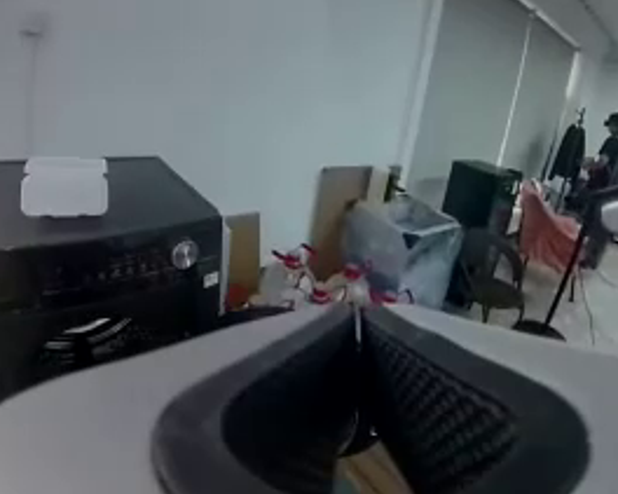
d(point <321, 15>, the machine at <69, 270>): 148 cm
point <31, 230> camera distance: 60 cm
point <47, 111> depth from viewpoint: 108 cm
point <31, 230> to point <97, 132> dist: 78 cm
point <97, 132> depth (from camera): 121 cm
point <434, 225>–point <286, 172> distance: 89 cm
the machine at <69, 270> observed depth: 63 cm
